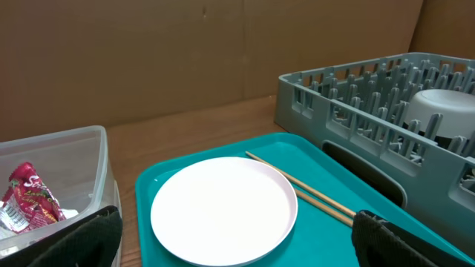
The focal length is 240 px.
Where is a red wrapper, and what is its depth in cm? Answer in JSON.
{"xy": [30, 211], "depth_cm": 24.4}
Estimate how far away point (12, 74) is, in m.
0.458
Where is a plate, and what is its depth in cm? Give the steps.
Location: (223, 212)
Edge pixels: (151, 211), (296, 211)
Size in pixels = 296 - 151 = 145 px
Physical size ≈ 17.9 cm
Distance from the camera = focal length × physical size / size in pixels = 240 × 17.9 / 145 = 29.6 cm
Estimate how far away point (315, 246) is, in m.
0.273
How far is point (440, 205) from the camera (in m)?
0.275
